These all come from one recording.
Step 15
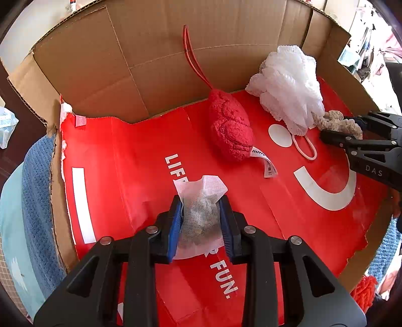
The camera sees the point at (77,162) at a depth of 96 millimeters.
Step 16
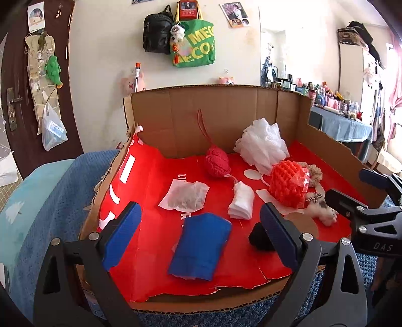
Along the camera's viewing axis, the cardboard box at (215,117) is 275 millimeters out.
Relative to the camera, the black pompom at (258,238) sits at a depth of 122 millimeters.
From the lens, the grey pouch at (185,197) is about 197 millimeters away.
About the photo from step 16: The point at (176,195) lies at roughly 203 millimeters from the camera.
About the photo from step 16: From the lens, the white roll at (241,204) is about 163 millimeters away.
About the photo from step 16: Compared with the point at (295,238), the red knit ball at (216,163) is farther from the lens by 167 millimeters.
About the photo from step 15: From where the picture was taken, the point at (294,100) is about 122 millimeters away.
